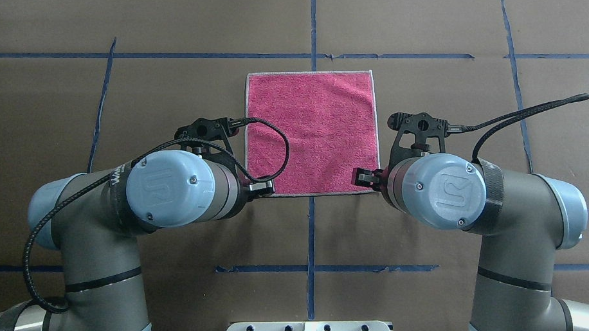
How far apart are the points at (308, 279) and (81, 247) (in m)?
0.395
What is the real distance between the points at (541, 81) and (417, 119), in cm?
40.8
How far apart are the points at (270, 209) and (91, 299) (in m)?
0.369
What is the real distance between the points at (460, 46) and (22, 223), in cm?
86.7
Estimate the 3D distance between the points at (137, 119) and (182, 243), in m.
0.252
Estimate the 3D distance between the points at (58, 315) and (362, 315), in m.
0.450
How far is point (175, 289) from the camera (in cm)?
74.0
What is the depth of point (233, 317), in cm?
73.0
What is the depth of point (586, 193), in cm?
80.3
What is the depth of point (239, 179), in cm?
60.5
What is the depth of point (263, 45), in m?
0.902
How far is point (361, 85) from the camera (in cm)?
87.4
